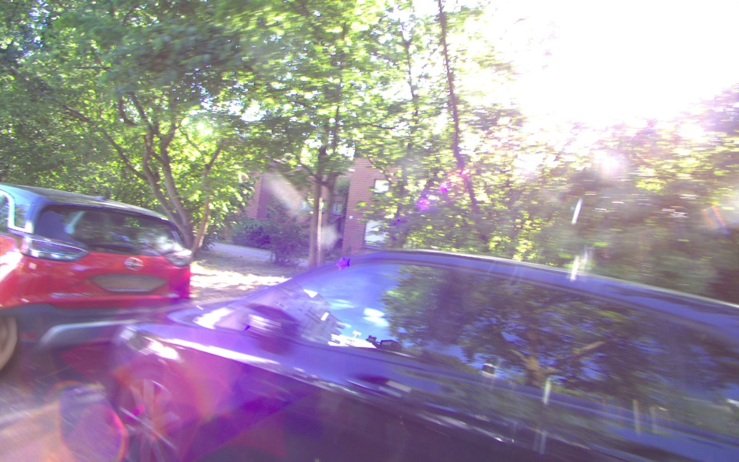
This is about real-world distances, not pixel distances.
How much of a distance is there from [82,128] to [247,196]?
18.9 feet

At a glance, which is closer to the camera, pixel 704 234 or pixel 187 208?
pixel 704 234

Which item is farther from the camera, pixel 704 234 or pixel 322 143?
pixel 322 143

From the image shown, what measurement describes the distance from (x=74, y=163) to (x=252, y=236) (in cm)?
1256

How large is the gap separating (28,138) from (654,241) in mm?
15265

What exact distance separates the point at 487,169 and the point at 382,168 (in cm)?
288

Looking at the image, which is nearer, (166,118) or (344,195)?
(166,118)

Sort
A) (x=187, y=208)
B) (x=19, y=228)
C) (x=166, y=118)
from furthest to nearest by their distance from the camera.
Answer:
(x=187, y=208) > (x=166, y=118) > (x=19, y=228)

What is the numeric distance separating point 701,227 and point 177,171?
14398 millimetres

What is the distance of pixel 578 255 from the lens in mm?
4123

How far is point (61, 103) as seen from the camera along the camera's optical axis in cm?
1179

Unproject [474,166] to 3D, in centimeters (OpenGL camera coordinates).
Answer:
(249, 172, -914)

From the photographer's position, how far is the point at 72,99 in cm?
1091

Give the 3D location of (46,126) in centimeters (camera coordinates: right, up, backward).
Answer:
(-1013, 347, -1185)

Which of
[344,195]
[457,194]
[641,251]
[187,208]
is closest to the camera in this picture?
[641,251]

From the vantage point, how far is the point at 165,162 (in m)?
11.0

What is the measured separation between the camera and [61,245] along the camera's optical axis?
10.2 ft

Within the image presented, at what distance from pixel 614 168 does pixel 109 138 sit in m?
12.6

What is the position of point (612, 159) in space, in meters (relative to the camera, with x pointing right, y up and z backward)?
(2.50, 0.82, -3.93)

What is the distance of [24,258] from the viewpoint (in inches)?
117

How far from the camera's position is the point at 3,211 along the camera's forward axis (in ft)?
10.9

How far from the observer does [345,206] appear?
24001 millimetres

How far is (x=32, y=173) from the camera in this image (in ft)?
35.4
